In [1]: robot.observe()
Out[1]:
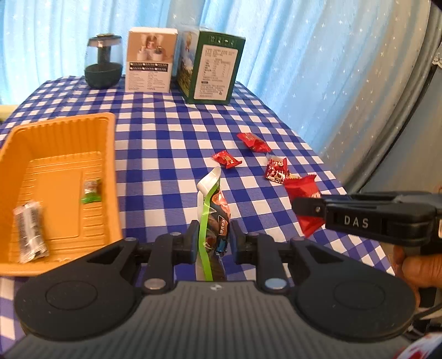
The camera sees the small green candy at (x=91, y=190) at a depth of 26 cm.
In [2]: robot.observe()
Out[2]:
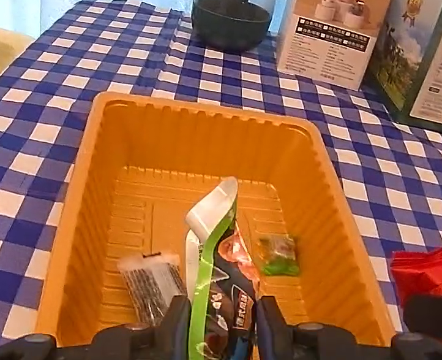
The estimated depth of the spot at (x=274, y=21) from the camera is 78 cm.
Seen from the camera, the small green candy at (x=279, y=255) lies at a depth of 37 cm.
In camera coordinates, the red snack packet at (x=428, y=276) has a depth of 19 cm.
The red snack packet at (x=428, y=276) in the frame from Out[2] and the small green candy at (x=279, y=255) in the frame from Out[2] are 18 cm apart.
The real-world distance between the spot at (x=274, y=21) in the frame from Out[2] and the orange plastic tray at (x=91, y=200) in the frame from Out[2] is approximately 57 cm.
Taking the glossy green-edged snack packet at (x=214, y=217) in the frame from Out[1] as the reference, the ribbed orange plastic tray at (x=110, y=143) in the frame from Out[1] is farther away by 11 cm.
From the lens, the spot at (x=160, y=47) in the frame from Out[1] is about 46 cm away.
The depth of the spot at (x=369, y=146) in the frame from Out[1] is 96 cm.
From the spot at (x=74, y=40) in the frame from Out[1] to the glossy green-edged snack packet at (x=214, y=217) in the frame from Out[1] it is 101 cm.
